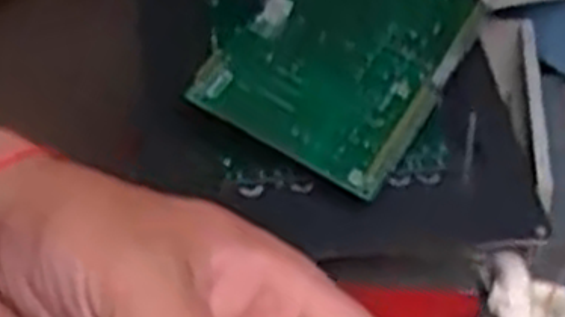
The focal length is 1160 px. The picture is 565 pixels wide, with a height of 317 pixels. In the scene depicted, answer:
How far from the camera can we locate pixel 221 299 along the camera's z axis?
333mm

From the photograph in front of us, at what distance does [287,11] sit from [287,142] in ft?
0.308

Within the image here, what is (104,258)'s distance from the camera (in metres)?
0.314

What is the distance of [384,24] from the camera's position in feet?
2.301

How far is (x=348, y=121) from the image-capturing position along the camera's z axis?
0.649m

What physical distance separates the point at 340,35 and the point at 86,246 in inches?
15.61

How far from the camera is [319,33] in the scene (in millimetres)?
687

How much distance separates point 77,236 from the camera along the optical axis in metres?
0.323

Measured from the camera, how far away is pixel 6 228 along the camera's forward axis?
340mm

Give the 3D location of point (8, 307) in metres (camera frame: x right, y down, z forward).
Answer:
(-0.079, 0.043, 0.339)

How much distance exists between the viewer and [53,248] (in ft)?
1.060

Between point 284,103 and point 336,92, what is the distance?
35 millimetres

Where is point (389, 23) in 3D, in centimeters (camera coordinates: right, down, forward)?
(6.5, -8.2, 70.3)

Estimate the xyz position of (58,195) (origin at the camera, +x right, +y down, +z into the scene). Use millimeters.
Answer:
(-65, 11, 340)

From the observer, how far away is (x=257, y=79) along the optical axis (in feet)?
2.152

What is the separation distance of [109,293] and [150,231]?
21 millimetres
